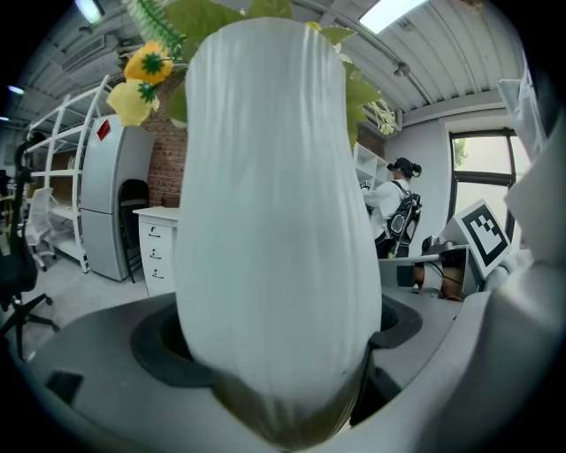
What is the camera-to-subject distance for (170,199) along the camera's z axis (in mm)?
1101

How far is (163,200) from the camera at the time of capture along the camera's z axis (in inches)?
42.82

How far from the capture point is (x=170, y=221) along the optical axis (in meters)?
0.838

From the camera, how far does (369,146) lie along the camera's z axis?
1.878m

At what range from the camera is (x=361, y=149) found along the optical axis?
4.922 ft

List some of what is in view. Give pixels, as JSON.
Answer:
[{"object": "white vase", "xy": [275, 222]}]

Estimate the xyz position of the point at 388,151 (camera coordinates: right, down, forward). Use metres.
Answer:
(1.961, -1.365, 1.922)

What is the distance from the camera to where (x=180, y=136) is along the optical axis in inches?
45.16

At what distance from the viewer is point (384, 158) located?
201.5 centimetres

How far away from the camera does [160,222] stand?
82.0 centimetres
